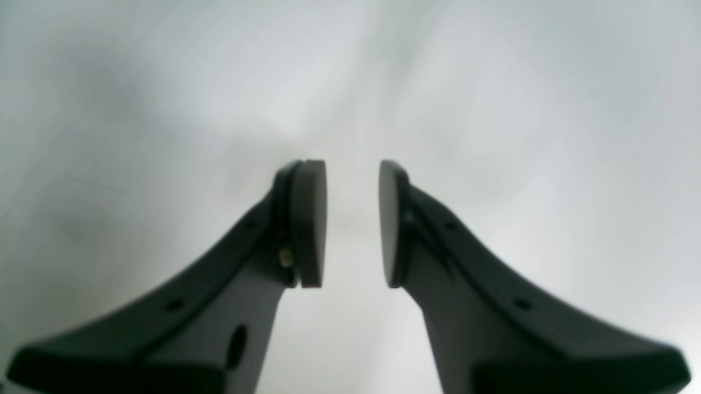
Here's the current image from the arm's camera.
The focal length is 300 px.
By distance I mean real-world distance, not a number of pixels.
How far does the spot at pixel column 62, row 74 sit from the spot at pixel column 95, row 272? Roughly 13.8 centimeters.
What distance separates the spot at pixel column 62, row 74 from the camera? Estimated at 20.3 centimeters.
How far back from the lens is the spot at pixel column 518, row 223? It's roughly 22.7 centimeters from the lens.
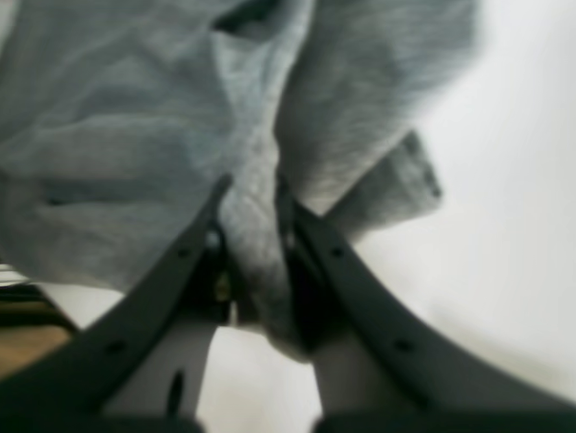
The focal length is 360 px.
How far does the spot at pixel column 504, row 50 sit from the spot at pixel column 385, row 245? Roughly 7.7 centimeters.
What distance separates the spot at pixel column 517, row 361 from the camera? Estimated at 11.5 centimeters.
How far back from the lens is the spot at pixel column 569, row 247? It's roughly 11.1 centimeters from the lens.
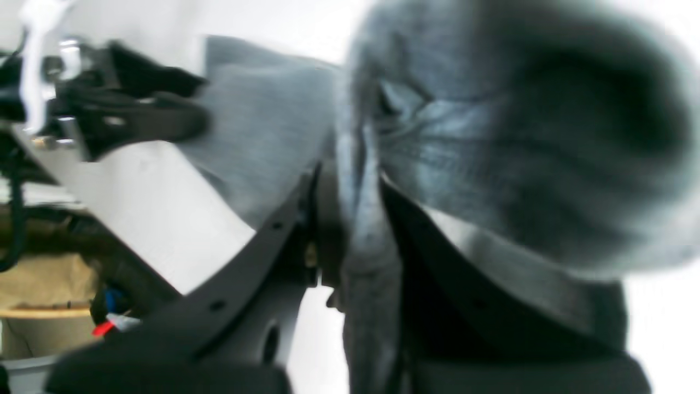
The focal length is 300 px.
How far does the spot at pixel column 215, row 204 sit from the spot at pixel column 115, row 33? Roughly 31.7 centimeters.
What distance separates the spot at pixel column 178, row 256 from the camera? Estimated at 33.1 centimeters.
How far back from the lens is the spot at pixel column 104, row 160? It's roughly 41.1 centimeters from the lens.
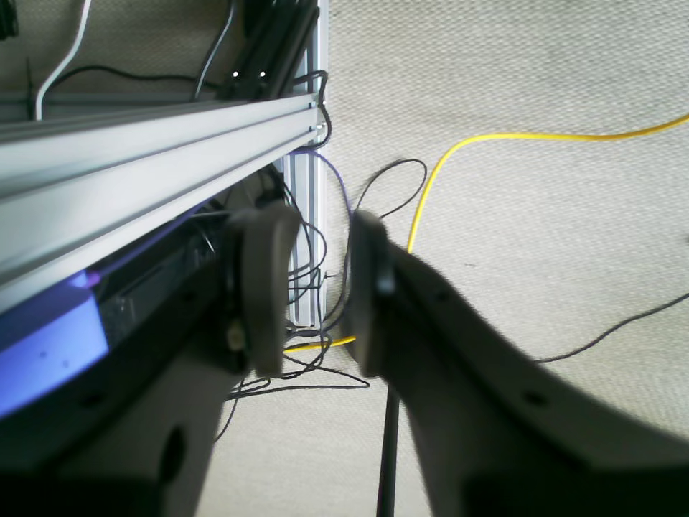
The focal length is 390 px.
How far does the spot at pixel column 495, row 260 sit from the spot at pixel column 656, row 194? Roughly 23.7 centimeters.
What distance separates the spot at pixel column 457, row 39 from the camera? Estimated at 56.4 centimeters.
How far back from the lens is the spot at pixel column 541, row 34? It's roughly 54.8 centimeters from the lens.
